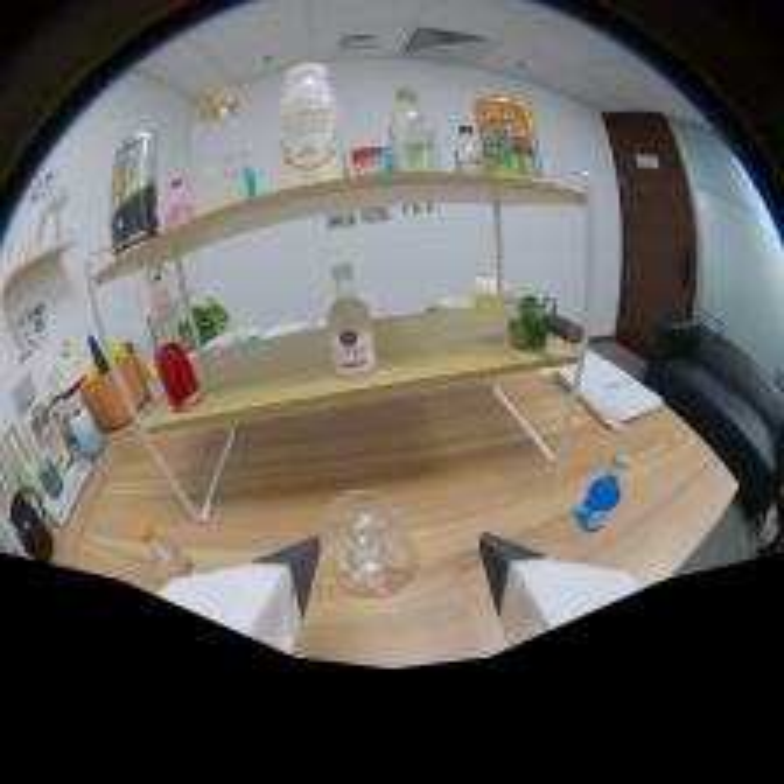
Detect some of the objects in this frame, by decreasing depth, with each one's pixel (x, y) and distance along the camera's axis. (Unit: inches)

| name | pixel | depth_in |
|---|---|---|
| white glass bottle | [145, 348] | 22.9 |
| white notebook | [610, 390] | 17.9 |
| wooden two-tier shelf | [432, 348] | 12.4 |
| glass jar with green leaves | [526, 330] | 10.9 |
| white glass bottle | [467, 155] | 10.4 |
| white glass bottle | [351, 344] | 10.0 |
| red bottle | [176, 372] | 9.4 |
| blue bottle | [603, 495] | 9.3 |
| clear glass bowl | [372, 554] | 8.8 |
| clear bottle with orange cap | [169, 558] | 8.1 |

